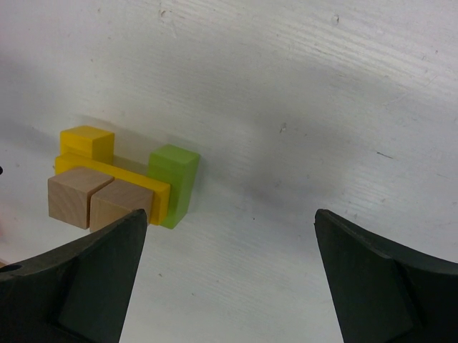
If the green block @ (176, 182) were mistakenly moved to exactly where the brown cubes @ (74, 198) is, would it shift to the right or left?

left

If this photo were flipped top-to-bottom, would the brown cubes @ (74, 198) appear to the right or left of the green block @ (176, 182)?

left

